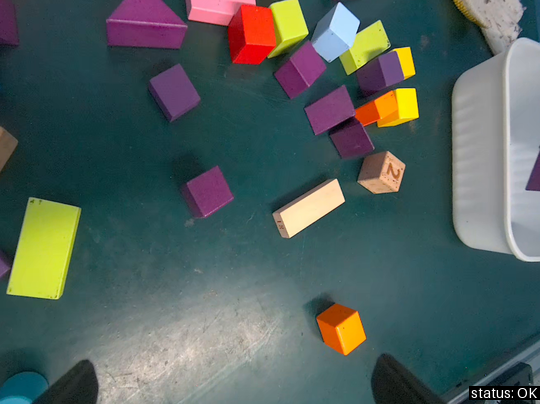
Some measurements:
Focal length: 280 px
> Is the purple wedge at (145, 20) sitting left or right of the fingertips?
left
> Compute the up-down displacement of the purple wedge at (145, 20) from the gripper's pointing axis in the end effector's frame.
up 11.0 centimetres
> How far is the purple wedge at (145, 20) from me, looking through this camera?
19.4 centimetres
